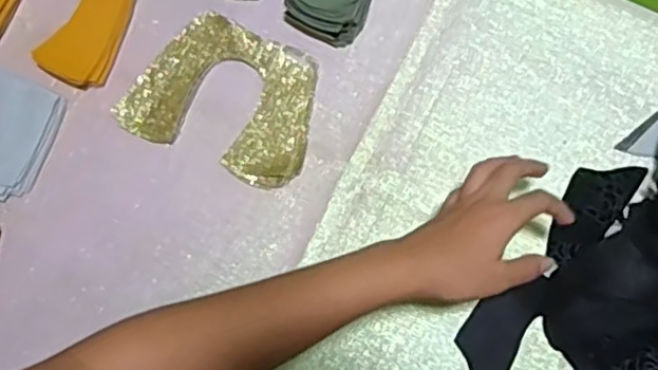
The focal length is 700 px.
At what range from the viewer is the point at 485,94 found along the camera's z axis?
0.644m

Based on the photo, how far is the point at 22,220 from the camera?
25.23 inches

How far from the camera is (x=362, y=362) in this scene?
0.587m

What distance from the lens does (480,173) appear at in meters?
0.504

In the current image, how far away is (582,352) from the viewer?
1.857ft

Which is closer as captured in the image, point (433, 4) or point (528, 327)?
point (528, 327)

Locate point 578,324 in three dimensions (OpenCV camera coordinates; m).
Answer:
(0.208, 0.115, 0.568)

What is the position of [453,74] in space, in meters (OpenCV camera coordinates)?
(0.118, -0.103, 0.649)

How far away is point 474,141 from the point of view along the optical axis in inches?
24.82

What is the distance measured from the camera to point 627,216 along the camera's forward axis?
0.597m

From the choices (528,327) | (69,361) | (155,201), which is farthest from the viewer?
(155,201)

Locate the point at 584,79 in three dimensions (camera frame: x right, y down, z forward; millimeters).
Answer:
(239, -98, 640)

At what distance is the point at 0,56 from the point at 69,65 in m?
0.081

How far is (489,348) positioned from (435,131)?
0.197 meters

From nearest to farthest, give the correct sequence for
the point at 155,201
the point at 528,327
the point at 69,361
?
the point at 69,361 < the point at 528,327 < the point at 155,201

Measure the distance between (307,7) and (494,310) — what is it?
0.307 m

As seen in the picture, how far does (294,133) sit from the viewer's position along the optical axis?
63.3 cm

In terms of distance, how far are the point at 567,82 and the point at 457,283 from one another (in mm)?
278

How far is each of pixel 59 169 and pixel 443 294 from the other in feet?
1.258

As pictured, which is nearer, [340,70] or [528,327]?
[528,327]

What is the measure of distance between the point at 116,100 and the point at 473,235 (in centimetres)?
37.2

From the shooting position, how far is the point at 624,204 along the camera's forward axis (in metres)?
0.600
